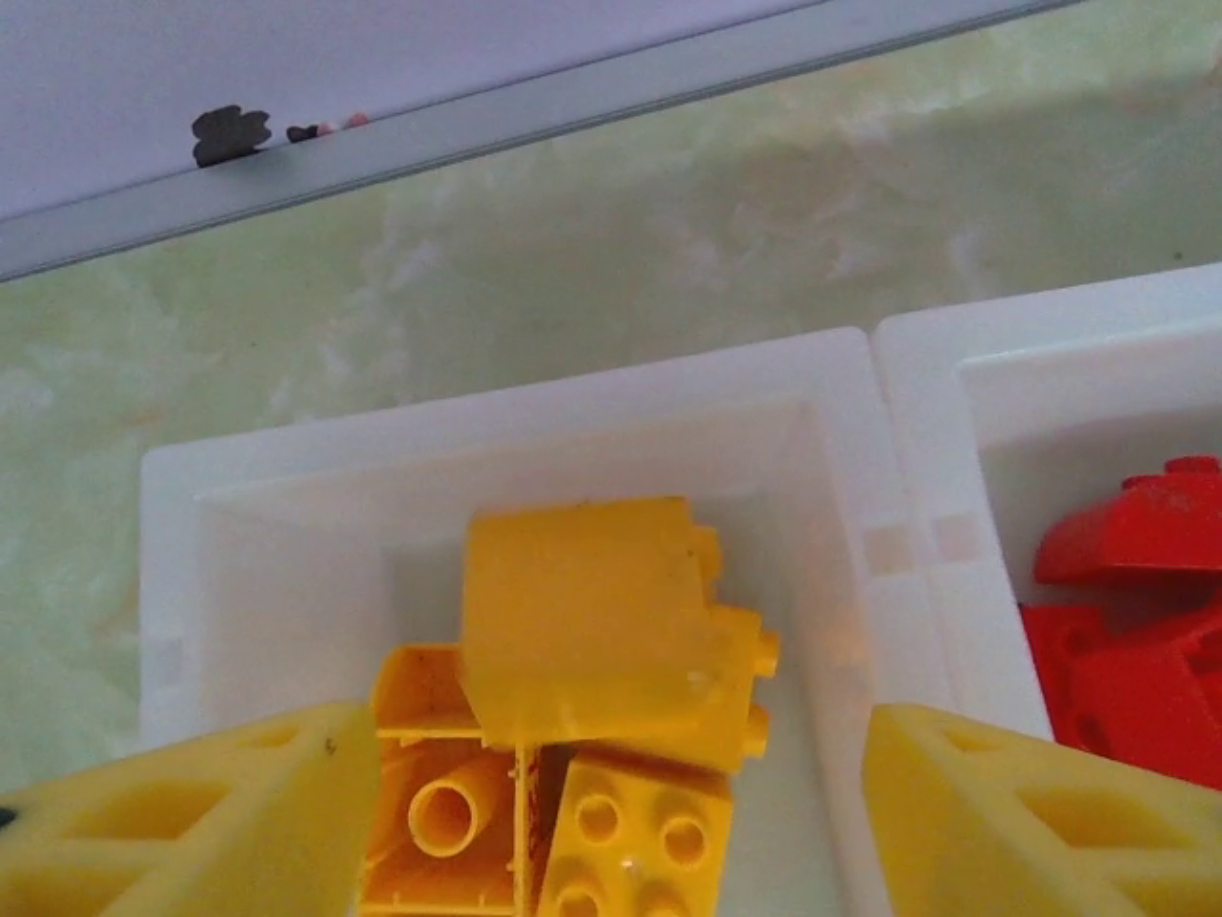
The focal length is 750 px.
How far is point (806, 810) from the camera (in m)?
0.171
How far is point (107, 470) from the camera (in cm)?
21.1
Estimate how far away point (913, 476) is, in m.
0.110
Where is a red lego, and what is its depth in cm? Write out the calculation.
Position in the image: (1156, 530)
Edges: (1127, 480), (1127, 583)
Apparent span = 583 - 480 = 103 px
Actual span ≈ 2.1 cm
Distance from the camera = focal length * actual span / apparent span = 750 * 2.1 / 103 = 15.3 cm
